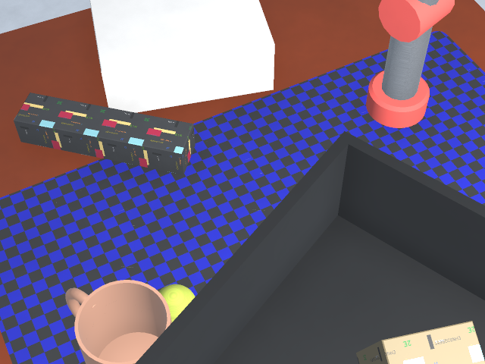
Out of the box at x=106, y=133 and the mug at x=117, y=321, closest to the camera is the mug.
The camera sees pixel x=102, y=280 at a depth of 81.2 cm.
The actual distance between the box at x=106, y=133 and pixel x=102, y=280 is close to 16.9 cm.
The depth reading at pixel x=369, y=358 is 59.9 cm.
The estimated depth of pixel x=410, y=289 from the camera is 79.9 cm.
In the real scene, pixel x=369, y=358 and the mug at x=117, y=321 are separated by 25.8 cm, point to point.
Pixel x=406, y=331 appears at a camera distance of 77.0 cm.
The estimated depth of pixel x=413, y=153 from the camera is 91.0 cm.
